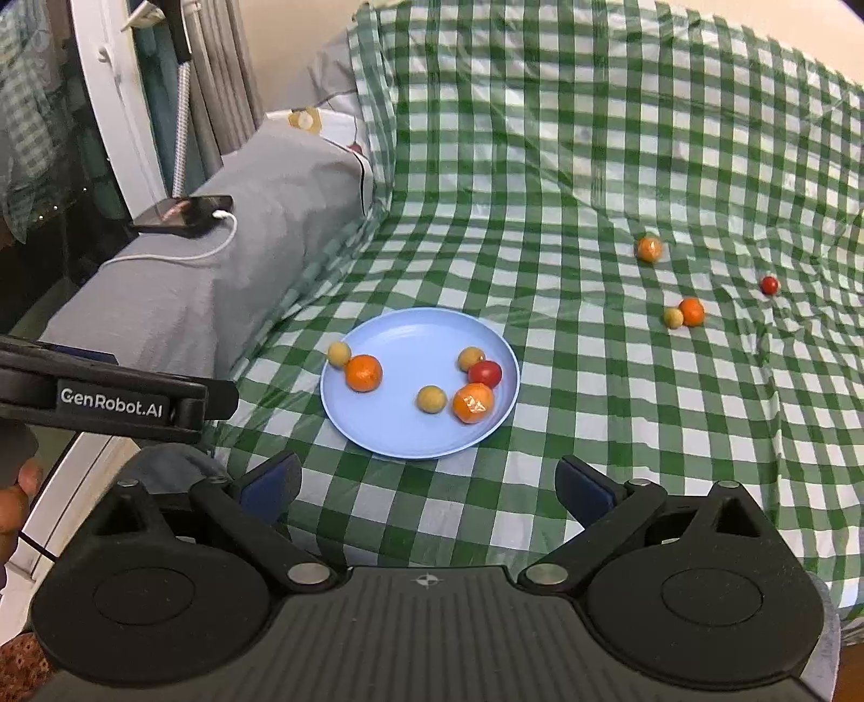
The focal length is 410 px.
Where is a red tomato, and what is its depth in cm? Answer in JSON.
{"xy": [484, 371], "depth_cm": 39.7}
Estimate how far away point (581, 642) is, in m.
0.04
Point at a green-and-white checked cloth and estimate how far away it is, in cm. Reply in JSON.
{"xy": [538, 135], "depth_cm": 60.0}
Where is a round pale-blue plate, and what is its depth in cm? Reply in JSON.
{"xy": [418, 344], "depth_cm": 45.4}
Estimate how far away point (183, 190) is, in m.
0.70
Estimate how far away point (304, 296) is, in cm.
51.9
